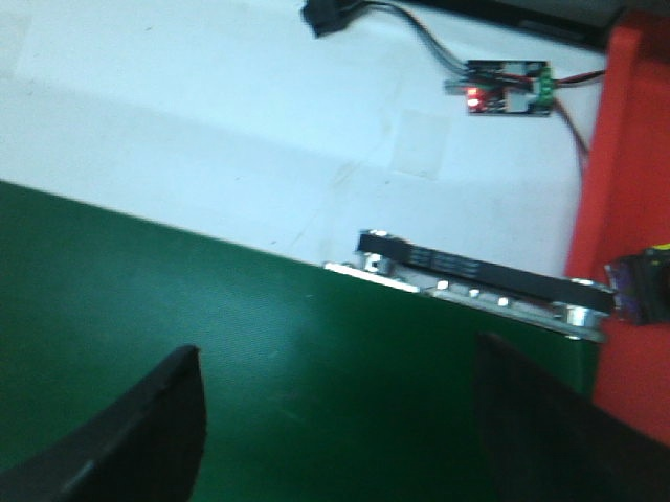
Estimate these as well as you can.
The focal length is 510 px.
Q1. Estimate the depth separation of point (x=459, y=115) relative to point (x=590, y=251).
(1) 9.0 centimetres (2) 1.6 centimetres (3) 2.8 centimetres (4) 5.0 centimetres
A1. 4

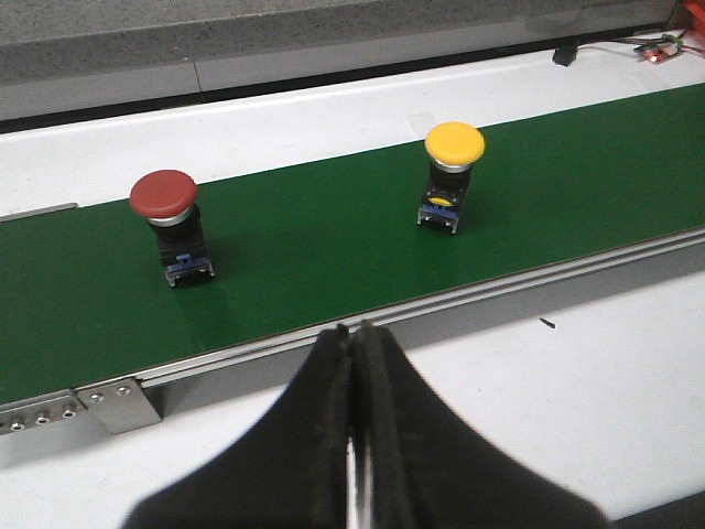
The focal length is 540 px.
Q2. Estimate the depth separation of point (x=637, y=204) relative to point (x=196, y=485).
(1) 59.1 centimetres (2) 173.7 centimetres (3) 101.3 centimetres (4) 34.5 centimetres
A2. 4

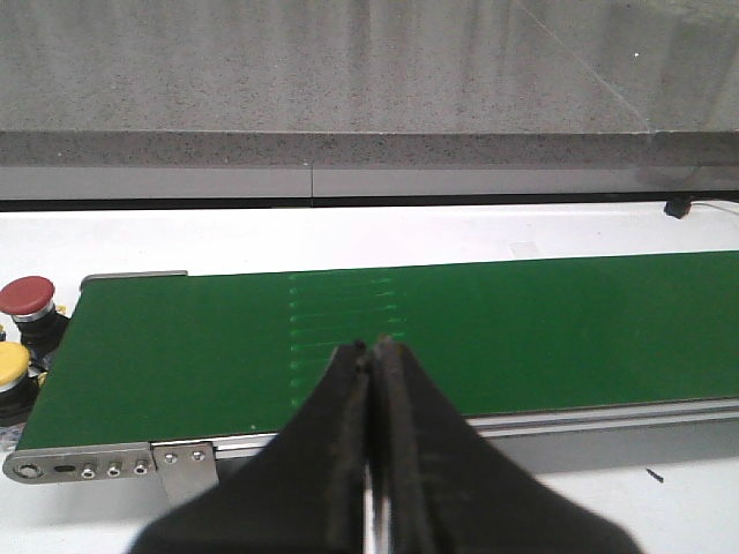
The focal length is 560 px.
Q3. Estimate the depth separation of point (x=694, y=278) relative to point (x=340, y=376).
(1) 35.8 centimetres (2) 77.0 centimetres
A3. 1

